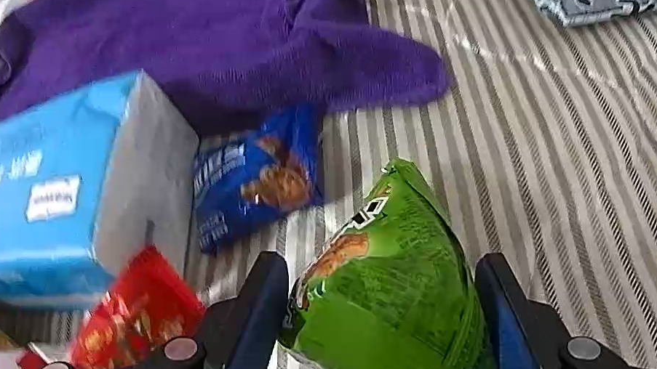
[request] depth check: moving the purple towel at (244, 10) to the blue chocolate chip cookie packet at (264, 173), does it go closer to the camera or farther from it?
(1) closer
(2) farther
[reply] 1
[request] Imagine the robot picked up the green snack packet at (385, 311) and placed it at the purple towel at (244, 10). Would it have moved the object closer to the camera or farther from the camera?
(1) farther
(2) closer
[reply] 1
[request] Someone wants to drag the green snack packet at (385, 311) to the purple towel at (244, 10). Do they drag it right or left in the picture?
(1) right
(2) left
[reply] 2
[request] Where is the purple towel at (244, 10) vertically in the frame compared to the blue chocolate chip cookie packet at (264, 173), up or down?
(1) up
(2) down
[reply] 1
